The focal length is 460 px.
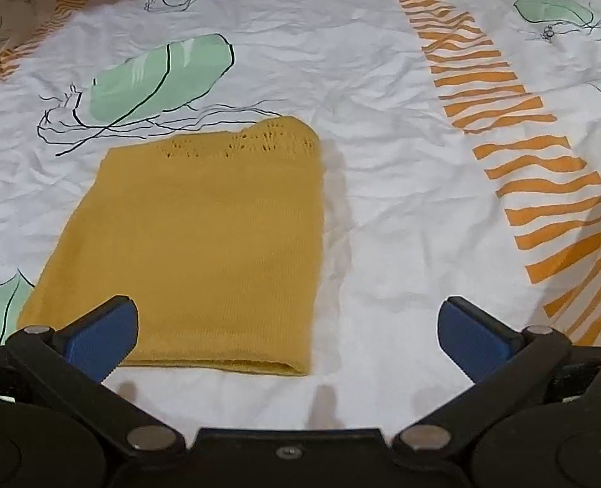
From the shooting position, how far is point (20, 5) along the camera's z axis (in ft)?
3.19

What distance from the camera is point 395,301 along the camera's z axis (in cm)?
27.0

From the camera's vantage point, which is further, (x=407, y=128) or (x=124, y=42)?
(x=124, y=42)

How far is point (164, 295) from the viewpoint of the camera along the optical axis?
290 millimetres

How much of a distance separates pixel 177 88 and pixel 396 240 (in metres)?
0.39

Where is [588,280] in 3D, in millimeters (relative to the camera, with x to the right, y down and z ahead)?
(181, 27, 253)

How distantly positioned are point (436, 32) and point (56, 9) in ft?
3.33

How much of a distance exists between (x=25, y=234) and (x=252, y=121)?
0.25 meters

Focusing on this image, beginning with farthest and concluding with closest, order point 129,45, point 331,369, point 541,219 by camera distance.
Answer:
1. point 129,45
2. point 541,219
3. point 331,369

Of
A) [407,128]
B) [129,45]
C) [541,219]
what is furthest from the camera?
[129,45]

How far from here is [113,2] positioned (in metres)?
0.97

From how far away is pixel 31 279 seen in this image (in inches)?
12.89

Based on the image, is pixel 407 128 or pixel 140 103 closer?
pixel 407 128

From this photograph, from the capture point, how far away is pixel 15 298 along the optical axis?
12.30 inches

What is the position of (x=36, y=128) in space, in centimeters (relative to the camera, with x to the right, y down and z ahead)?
(-35.3, -14.6, 53.7)

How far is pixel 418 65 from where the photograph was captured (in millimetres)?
511

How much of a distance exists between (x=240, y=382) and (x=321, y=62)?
16.85 inches

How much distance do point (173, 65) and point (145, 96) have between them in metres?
0.08

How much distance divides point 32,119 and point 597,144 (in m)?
0.68

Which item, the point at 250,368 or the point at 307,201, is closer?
the point at 250,368

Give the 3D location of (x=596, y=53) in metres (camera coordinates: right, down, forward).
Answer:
(0.396, -0.240, 0.487)

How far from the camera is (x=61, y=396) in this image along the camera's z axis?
6.8 cm

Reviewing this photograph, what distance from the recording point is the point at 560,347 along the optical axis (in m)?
0.08
